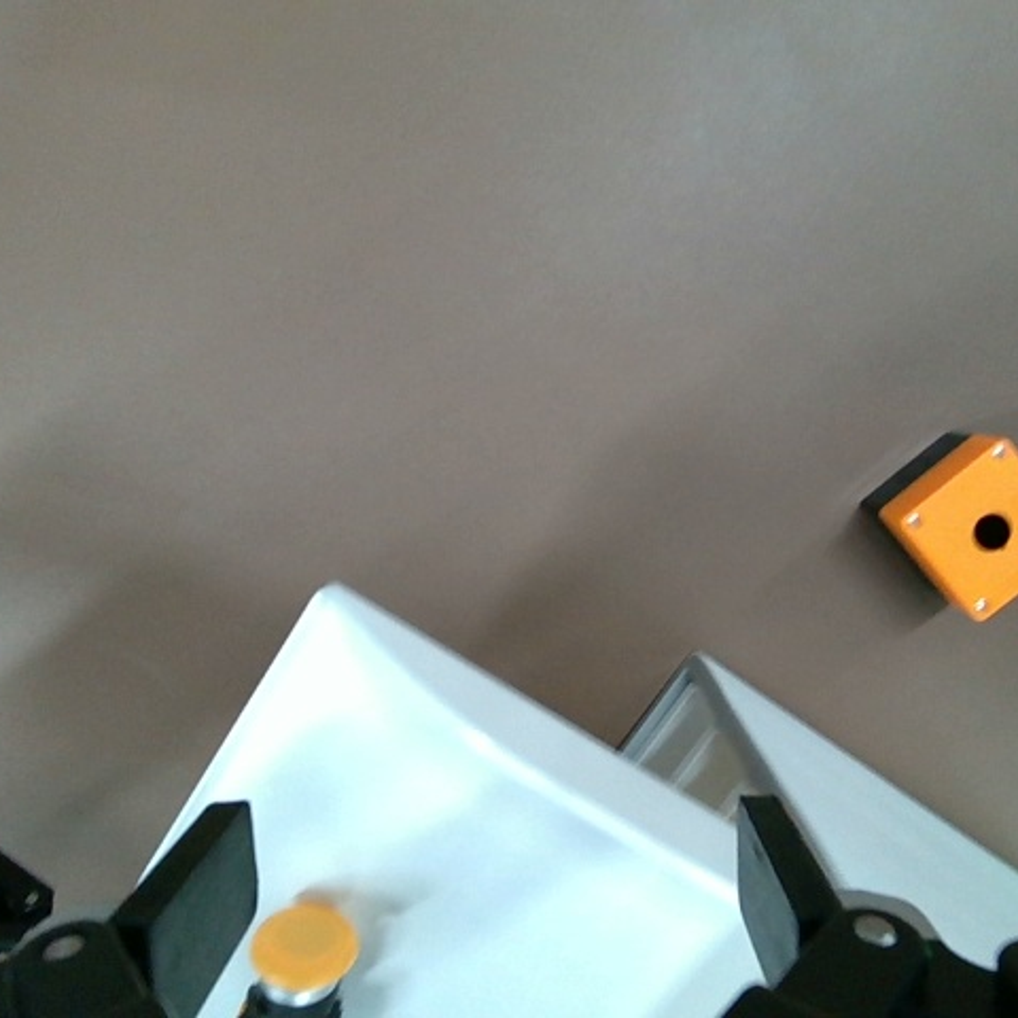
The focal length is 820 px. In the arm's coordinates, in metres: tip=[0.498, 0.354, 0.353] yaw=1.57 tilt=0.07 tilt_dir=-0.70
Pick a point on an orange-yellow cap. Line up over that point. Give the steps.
Orange-yellow cap: pixel (306, 944)
Where the gripper would land: (553, 511)
Offset right in the picture ≈ -0.084 m
Offset up in the picture ≈ -0.119 m
Picture right, in the arm's axes = (cos(yaw), sin(yaw)) = (cos(1.57), sin(1.57)) = (0.001, 1.000)
Picture up, in the arm's axes = (-sin(yaw), cos(yaw)) = (-1.000, 0.001)
Move = offset right × picture right + offset up × picture up = -0.084 × (0.001, 1.000) + (-0.119) × (-1.000, 0.001) = (0.119, -0.084) m
Target = tip + move = (0.498, 0.354) + (0.119, -0.084) = (0.617, 0.270) m
Distance to move = √(0.119² + (-0.084)²) = 0.146 m
Lined up before the move (within 0.02 m)? 0.146 ≥ 0.02, so no
